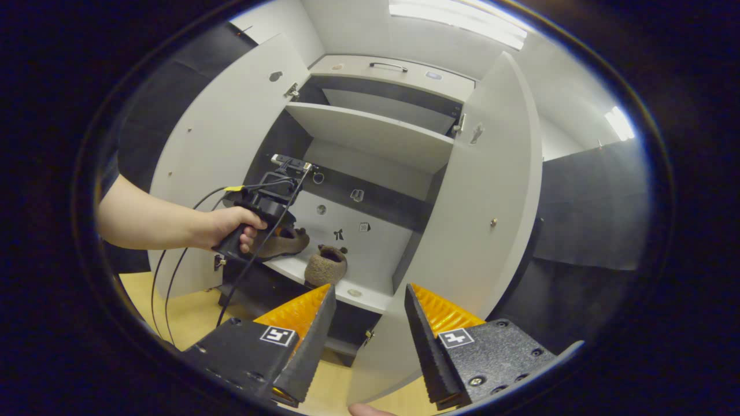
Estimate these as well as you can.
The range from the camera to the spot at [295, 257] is 486mm.
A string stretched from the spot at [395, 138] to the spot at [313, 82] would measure 386mm.
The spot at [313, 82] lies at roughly 457mm from the camera.
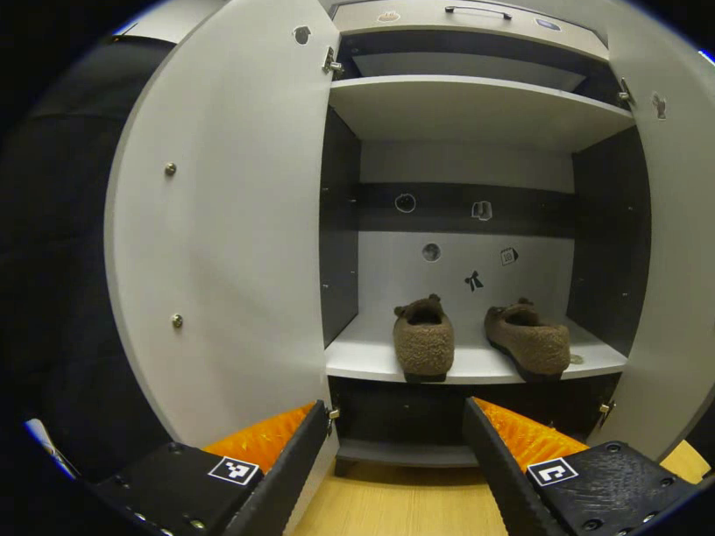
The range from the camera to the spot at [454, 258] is 582mm.
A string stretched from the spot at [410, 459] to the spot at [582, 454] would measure 445mm.
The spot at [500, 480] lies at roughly 63mm from the camera.
